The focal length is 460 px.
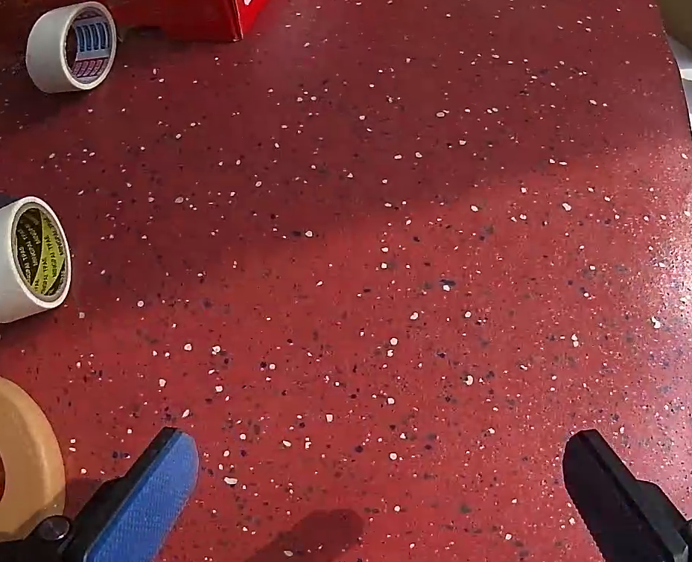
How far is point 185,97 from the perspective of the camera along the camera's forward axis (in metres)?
0.216

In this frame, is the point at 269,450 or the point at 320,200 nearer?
the point at 269,450

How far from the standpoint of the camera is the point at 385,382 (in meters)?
0.164

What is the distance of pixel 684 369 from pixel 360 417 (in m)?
0.141

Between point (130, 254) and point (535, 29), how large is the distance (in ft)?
0.821

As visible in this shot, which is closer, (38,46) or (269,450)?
(269,450)

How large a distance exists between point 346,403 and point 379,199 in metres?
0.084

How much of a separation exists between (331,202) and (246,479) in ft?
0.376

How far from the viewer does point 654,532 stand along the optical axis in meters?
0.058

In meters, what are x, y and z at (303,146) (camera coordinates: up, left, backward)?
(0.061, 0.020, -0.201)

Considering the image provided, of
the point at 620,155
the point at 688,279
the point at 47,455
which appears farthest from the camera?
the point at 620,155

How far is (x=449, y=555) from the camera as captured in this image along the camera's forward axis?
14.0cm

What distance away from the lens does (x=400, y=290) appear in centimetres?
17.5

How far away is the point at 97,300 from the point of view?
180 mm

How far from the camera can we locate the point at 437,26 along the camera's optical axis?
22.7 centimetres

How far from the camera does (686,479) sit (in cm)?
14.0

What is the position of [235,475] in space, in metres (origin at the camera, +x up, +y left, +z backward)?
(-0.070, 0.042, -0.154)

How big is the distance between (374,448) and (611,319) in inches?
4.31

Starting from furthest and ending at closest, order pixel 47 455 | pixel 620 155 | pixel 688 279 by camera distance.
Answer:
pixel 620 155 → pixel 688 279 → pixel 47 455

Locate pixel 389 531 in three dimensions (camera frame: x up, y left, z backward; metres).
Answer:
(-0.089, -0.014, -0.145)

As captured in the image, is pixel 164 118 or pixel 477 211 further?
pixel 164 118

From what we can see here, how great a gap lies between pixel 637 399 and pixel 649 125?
0.149 m

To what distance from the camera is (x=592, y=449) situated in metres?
0.087
